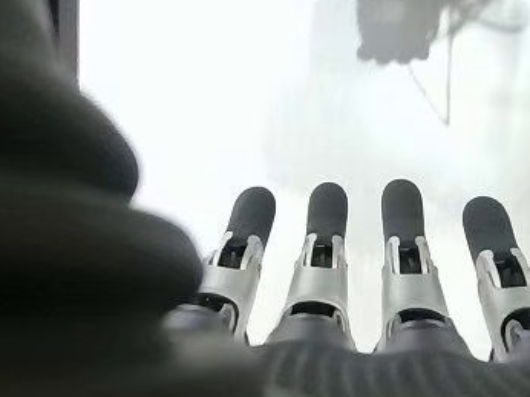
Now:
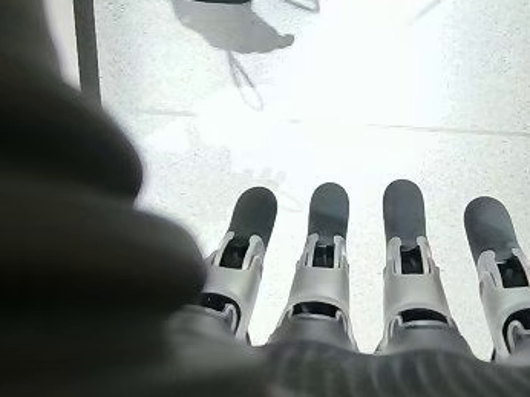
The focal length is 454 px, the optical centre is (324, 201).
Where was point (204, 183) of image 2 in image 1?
[128, 87]
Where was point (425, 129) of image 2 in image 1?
[342, 64]
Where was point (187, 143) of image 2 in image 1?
[116, 46]
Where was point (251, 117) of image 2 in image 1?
[174, 28]
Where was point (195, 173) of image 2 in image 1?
[121, 77]
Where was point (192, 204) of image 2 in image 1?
[116, 106]
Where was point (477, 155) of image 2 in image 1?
[395, 100]
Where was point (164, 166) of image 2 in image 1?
[95, 65]
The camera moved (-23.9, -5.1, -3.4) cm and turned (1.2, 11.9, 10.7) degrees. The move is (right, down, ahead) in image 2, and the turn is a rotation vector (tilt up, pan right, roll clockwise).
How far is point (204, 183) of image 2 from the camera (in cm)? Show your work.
Same point in image 1: (128, 87)
Lens distortion: small
Corrected for the turn = (128, 87) rotated by (-1.2, -11.9, -10.7) degrees = (-15, 136)
Shift in x = -15 − 204 = -219 px
Pixels from centre = -15 − 324 = -339 px
Depth = (focal length × move right − pixels from centre × move ahead) / shift = (454 × (-23.9) − (-339) × (-3.4)) / (-219) = (-10850.6 − 1152.6) / (-219) = -12003.2 / (-219) = 54.8 cm
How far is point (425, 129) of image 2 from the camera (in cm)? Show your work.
Same point in image 1: (342, 64)
Lens distortion: small
Corrected for the turn = (342, 64) rotated by (-1.2, -11.9, -10.7) degrees = (222, 80)
Shift in x = 222 − 425 = -203 px
Pixels from centre = 222 − 324 = -102 px
Depth = (focal length × move right − pixels from centre × move ahead) / shift = (454 × (-23.9) − (-102) × (-3.4)) / (-203) = (-10850.6 − 346.8) / (-203) = -11197.4 / (-203) = 55.2 cm
